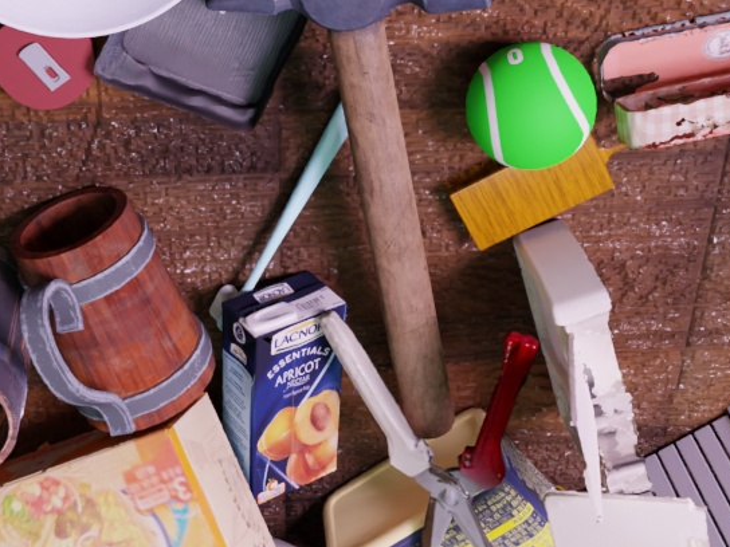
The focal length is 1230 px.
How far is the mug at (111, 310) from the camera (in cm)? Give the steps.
Edge pixels: (40, 205), (162, 424)
Physical size ≈ 13.1 cm
Size in pixels = √((162 - 40)² + (424 - 205)²) = 251 px
Distance from the camera = focal length · physical size / size in pixels = 1230 · 13.1 / 251 = 64.2 cm
